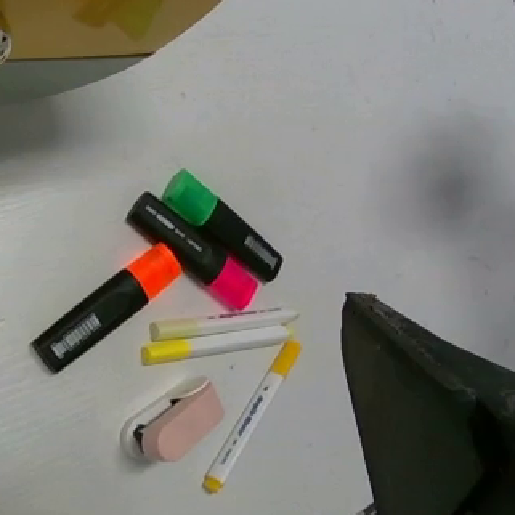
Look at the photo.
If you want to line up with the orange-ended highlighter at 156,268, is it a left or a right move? Hmm, left.
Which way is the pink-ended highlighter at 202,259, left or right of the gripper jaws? Confirmed: right.
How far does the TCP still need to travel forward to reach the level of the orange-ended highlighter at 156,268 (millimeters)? 157 mm along the approach axis.
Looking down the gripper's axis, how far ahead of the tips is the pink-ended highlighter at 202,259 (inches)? Approx. 6.9 in.
